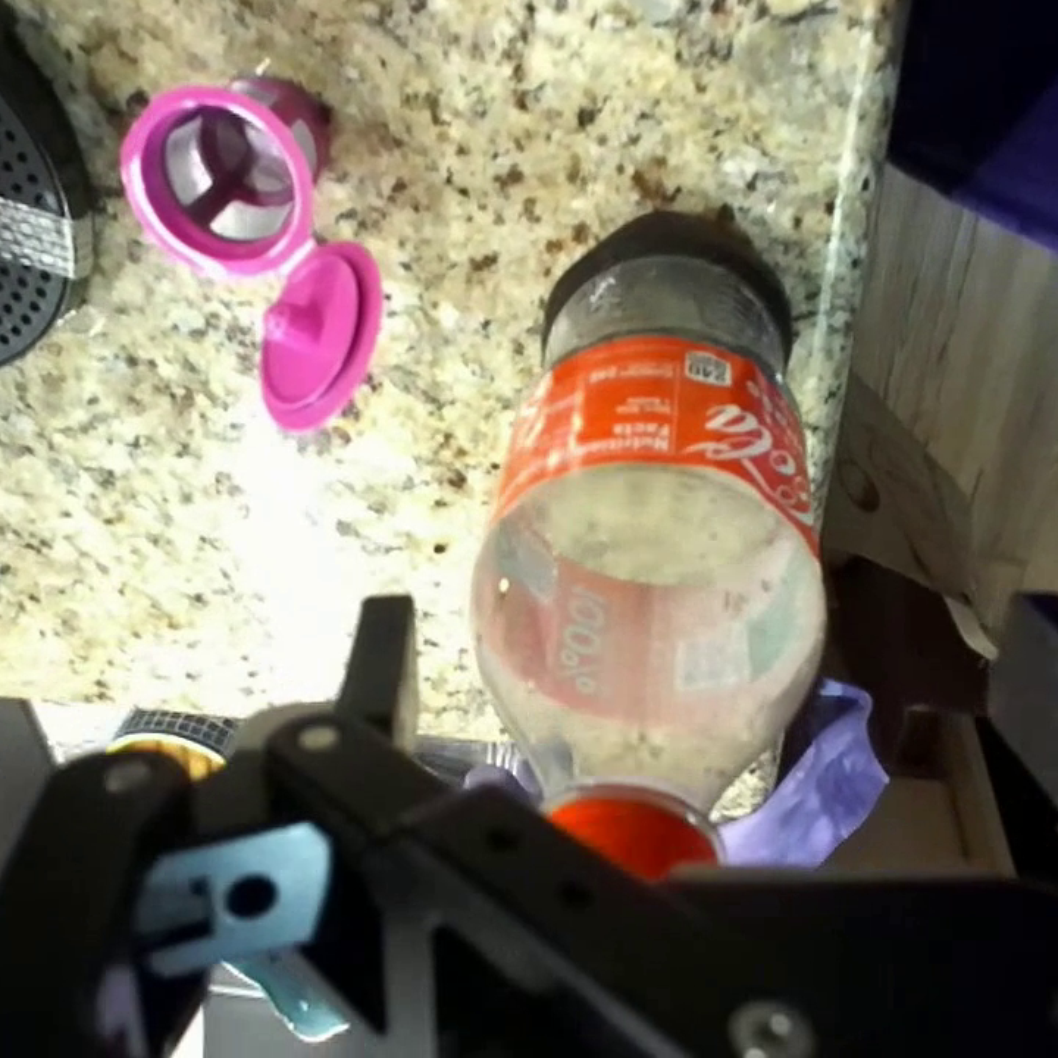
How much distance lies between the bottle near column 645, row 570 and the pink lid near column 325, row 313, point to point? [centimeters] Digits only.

13

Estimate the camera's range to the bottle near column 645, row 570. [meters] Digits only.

0.20

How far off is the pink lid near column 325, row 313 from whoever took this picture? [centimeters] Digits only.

28

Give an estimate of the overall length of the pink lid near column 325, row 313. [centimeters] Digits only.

5

